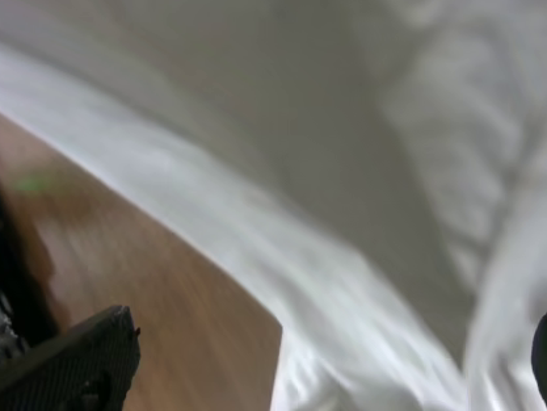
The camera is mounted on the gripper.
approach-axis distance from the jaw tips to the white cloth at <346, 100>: 6 inches
